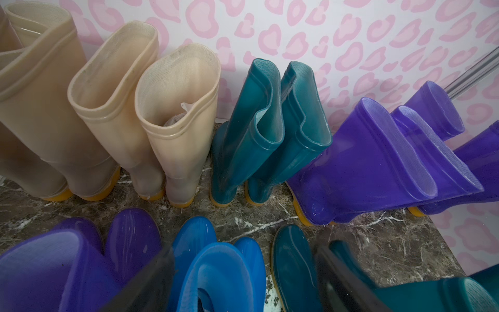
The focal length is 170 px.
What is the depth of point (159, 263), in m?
0.080
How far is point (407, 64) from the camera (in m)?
0.504
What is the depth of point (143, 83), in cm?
18.7
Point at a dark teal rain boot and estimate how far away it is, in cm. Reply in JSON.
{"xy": [248, 138], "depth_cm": 20.7}
